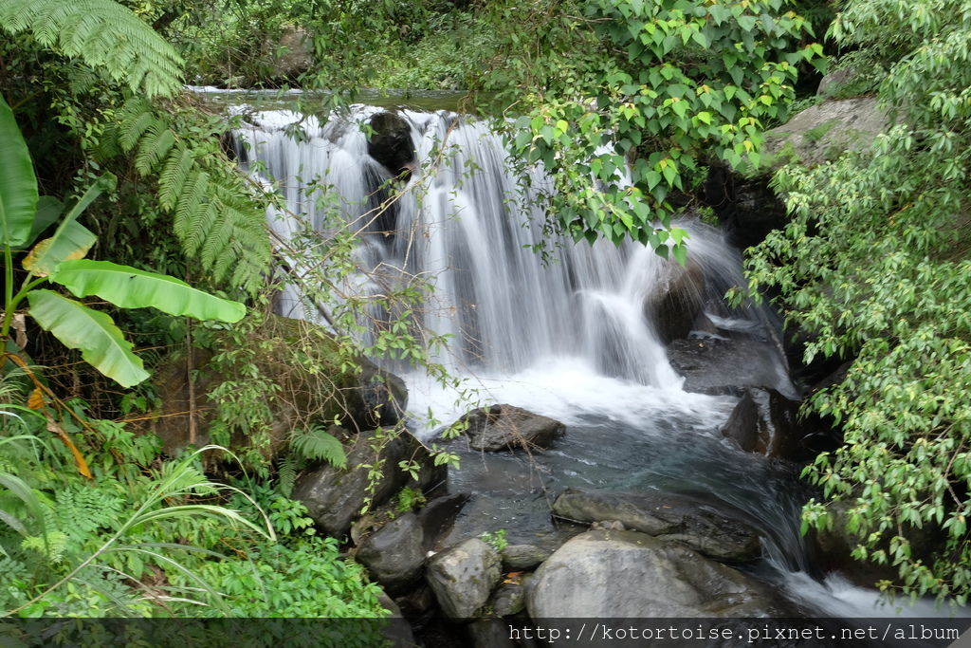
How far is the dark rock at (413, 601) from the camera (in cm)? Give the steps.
Edge pixels: (401, 612), (433, 594)
True size ~ 27.5 cm
Size in the image = sqrt((433 - 401)**2 + (612 - 594)**2) = 37 px
Focal length ~ 740 px
Depth = focal length * true size / size in the image = 740 * 27.5 / 37 = 550.0 cm
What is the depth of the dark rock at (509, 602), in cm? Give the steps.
Edge pixels: (488, 606), (525, 606)
True size ~ 27.3 cm
Size in the image = 525 - 488 = 37 px
Depth = focal length * true size / size in the image = 740 * 27.3 / 37 = 546.0 cm
